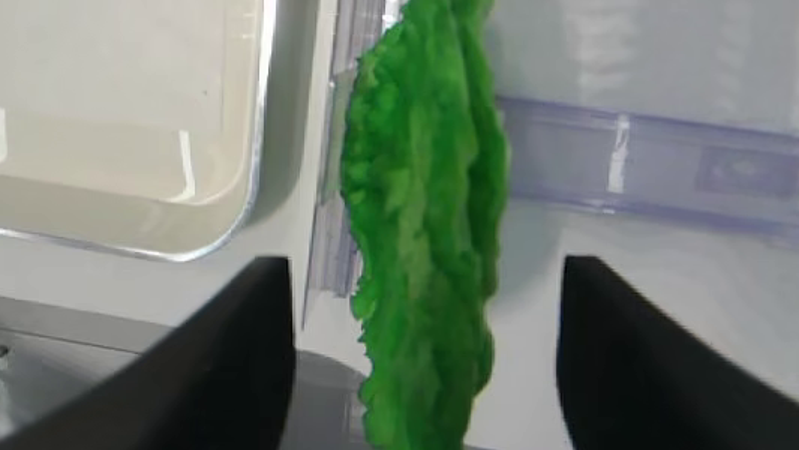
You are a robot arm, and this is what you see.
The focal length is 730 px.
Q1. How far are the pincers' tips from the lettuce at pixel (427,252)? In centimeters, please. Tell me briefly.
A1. Distance from the claw tips to the lettuce at pixel (427,252) is estimated at 4 centimeters.

